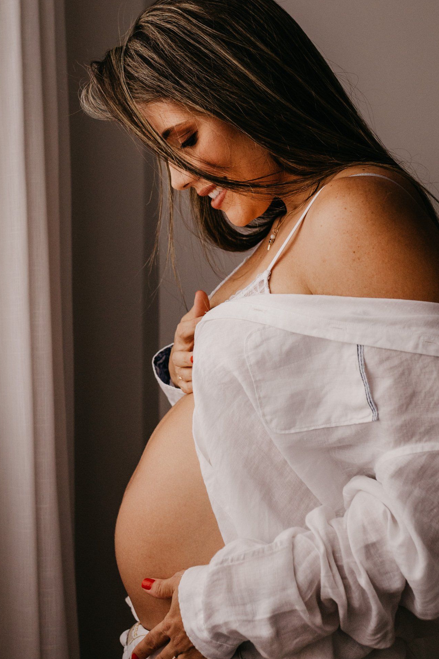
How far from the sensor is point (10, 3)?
1.11 meters

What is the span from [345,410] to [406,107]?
122 cm

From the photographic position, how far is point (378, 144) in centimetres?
91

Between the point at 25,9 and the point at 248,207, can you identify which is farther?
the point at 25,9

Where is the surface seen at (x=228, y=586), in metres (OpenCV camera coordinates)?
(0.01, 0.26, 0.71)

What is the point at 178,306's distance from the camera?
173 cm

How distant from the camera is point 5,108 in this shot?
1.11 m

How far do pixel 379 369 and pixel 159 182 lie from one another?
3.41ft

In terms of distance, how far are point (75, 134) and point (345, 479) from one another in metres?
1.21

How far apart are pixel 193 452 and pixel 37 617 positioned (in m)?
0.47

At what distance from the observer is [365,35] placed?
5.53ft

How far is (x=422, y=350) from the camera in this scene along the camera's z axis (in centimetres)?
69

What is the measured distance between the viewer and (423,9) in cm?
168

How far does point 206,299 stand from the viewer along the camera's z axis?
40.8 inches

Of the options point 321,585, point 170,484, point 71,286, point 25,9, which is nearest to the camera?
point 321,585

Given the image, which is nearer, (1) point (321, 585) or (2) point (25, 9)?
(1) point (321, 585)

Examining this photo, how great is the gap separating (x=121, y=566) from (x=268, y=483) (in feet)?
1.04

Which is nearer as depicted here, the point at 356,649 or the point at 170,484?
the point at 356,649

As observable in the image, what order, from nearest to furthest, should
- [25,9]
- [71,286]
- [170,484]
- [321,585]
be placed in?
[321,585], [170,484], [25,9], [71,286]

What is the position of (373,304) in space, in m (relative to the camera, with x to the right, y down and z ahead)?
(0.16, -0.02, 0.71)

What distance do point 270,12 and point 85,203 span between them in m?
0.90

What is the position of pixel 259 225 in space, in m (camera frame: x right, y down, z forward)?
(0.07, -0.18, 1.21)

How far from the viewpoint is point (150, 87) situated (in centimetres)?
89
